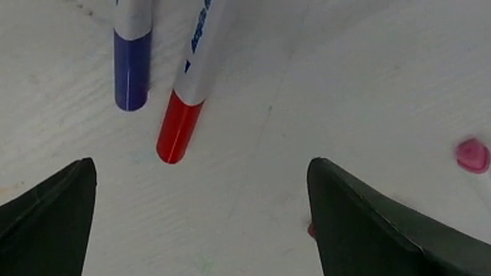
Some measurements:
The real-world width of the blue cap @ (133, 54) is close to 1.3 cm.
The direct distance between the red pen cap @ (179, 121) and the blue cap @ (133, 54) works out to 3.4 cm.
